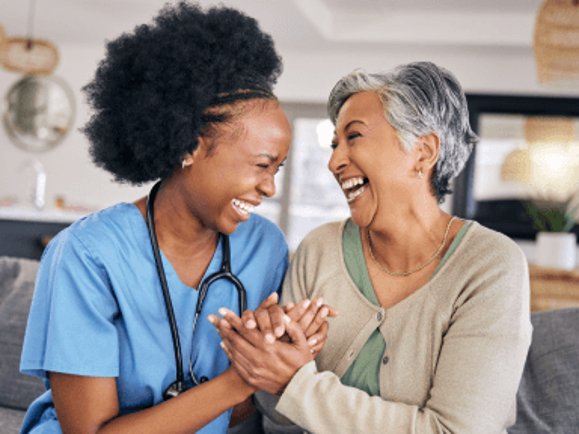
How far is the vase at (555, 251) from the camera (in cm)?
422.3
